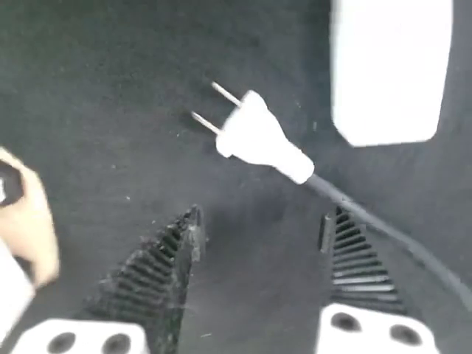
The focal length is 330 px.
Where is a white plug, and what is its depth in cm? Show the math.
Location: (251, 136)
Opposite edges: (226, 157), (276, 118)
Size in the image = sqrt((276 - 226)**2 + (157 - 118)**2) = 63 px
Real size ~ 2.5 cm
Depth = focal length * real size / size in the image = 330 * 2.5 / 63 = 13.1 cm
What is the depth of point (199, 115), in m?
0.128
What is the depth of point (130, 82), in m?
0.122
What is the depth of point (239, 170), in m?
0.140
